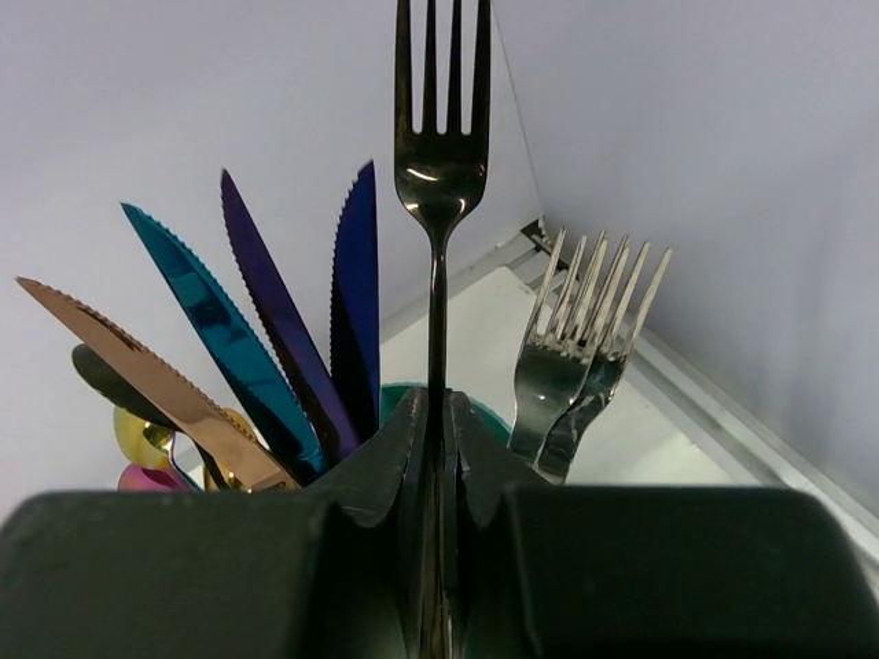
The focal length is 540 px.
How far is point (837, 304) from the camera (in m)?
0.223
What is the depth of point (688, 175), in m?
0.260
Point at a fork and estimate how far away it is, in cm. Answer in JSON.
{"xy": [441, 168], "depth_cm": 14.0}
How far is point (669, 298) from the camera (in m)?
0.339
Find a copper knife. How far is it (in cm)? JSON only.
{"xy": [181, 401], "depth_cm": 18.5}
